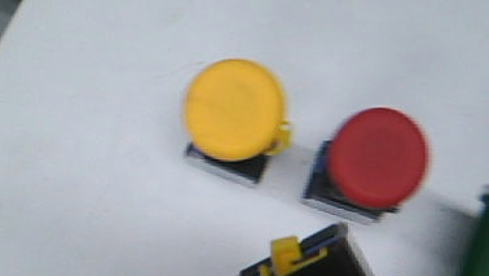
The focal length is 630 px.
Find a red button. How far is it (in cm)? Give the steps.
Pixel: (377, 153)
Edge pixels: (342, 194), (415, 121)
Size in pixels = sqrt((415 - 342)**2 + (194 - 121)**2) = 103 px
True size ~ 3.8 cm
Distance = focal length * true size / size in pixels = 630 * 3.8 / 103 = 23.2 cm
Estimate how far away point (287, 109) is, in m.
0.312
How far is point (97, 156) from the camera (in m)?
0.300
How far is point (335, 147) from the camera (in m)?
0.234
